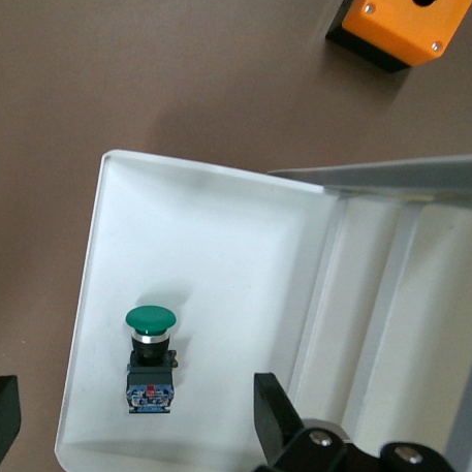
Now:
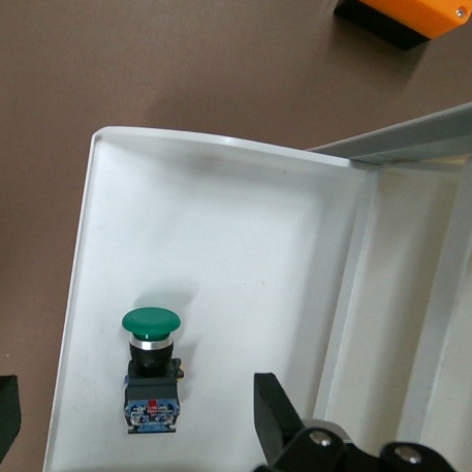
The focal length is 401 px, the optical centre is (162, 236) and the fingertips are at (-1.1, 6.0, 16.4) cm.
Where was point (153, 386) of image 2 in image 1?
[151, 374]
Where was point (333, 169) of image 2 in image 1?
[309, 194]
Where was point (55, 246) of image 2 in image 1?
[67, 246]
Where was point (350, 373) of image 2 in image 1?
[314, 370]
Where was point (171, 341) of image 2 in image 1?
[168, 335]
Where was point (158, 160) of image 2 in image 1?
[161, 178]
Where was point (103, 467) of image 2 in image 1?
[108, 441]
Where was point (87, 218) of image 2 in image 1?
[96, 228]
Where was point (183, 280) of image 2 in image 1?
[180, 282]
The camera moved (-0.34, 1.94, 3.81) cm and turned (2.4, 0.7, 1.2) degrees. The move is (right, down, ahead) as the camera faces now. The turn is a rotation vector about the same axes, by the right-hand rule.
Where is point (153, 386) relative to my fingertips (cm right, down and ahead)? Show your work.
In image 1: (151, 374)
Lens distortion: small
Corrected for the turn = (151, 374) rotated by (-2.4, -0.7, -1.2) degrees = (149, 393)
Disparity in y = 393 - 386 = 7 px, too small to triangulate
Estimated depth ≈ 25.8 cm
Right of the camera = (x - centre x) × depth / focal length = (153 - 162) × 25.8 / 401 = -0.6 cm
Down from the camera = (y - centre y) × depth / focal length = (386 - 236) × 25.8 / 401 = 9.7 cm
Offset = (right, down, depth) - fingertips = (-0.6, 9.7, 25.8) - (-1.1, 6.0, 16.4) = (0.5, 3.7, 9.4) cm
Between the fingers? no
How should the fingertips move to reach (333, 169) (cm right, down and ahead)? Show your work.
In image 1: (309, 194)
Lens distortion: small
Corrected for the turn = (309, 194) rotated by (-2.4, -0.7, -1.2) degrees = (302, 208)
Disparity in y = 208 - 169 = 39 px
Pixels from centre = 208 - 236 = -28 px
Depth = (focal length × move down - pixels from centre × move ahead) / disparity = (401 × 1.94 - (-28) × 3.81) / 39 = (777.94 - (-106.68)) / 39 = 884.62 / 39 = 22.7 cm
Right of the camera = (x - centre x) × depth / focal length = (333 - 162) × 22.7 / 401 = 9.7 cm
Down from the camera = (y - centre y) × depth / focal length = (169 - 236) × 22.7 / 401 = -3.8 cm
Offset = (right, down, depth) - fingertips = (9.7, -3.8, 22.7) - (-1.1, 6.0, 16.4) = (10.8, -9.8, 6.3) cm
Between the fingers? no
